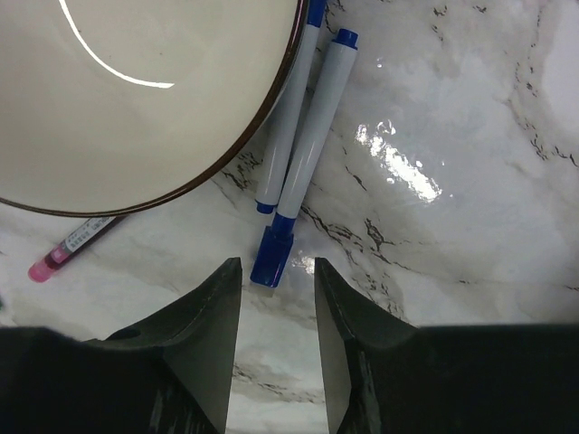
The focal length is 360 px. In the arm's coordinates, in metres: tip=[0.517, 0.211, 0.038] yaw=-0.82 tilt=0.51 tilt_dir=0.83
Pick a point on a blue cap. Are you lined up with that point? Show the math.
Blue cap: at (276, 244)
Where the gripper would land: (278, 261)
Error right in the picture ≈ 0.000 m
Error up in the picture ≈ 0.007 m
Picture right, in the arm's axes = (cos(yaw), sin(yaw)) = (cos(-0.82), sin(-0.82)) = (0.682, -0.731)
Picture up, in the arm's axes = (-sin(yaw), cos(yaw)) = (0.731, 0.682)
Move = error right · picture right + error up · picture up = 0.000 · (0.682, -0.731) + 0.007 · (0.731, 0.682) = (0.005, 0.005) m
Target = tip + move = (0.517, 0.211) + (0.005, 0.005) = (0.522, 0.216) m
Length of the move = √(0.005² + 0.005²) = 0.007 m
Lined up (within 0.02 m)? 0.007 < 0.02, so yes
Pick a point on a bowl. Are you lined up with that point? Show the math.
Bowl: at (131, 99)
Where the gripper would land: (278, 261)
Error right in the picture ≈ -0.052 m
Error up in the picture ≈ 0.066 m
Picture right, in the arm's axes = (cos(yaw), sin(yaw)) = (cos(-0.82), sin(-0.82)) = (0.682, -0.731)
Picture up, in the arm's axes = (-sin(yaw), cos(yaw)) = (0.731, 0.682)
Move = error right · picture right + error up · picture up = -0.052 · (0.682, -0.731) + 0.066 · (0.731, 0.682) = (0.013, 0.083) m
Target = tip + move = (0.517, 0.211) + (0.013, 0.083) = (0.530, 0.294) m
Length of the move = √(0.013² + 0.083²) = 0.084 m
Lined up (within 0.02 m)? 0.084 ≥ 0.02, so no
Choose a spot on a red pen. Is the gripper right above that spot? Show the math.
Red pen: at (95, 228)
Where the gripper would land: (278, 261)
Error right in the picture ≈ -0.079 m
Error up in the picture ≈ 0.014 m
Picture right, in the arm's axes = (cos(yaw), sin(yaw)) = (cos(-0.82), sin(-0.82)) = (0.682, -0.731)
Picture up, in the arm's axes = (-sin(yaw), cos(yaw)) = (0.731, 0.682)
Move = error right · picture right + error up · picture up = -0.079 · (0.682, -0.731) + 0.014 · (0.731, 0.682) = (-0.044, 0.067) m
Target = tip + move = (0.517, 0.211) + (-0.044, 0.067) = (0.473, 0.278) m
Length of the move = √((-0.044)² + 0.067²) = 0.080 m
Lined up (within 0.02 m)? 0.080 ≥ 0.02, so no
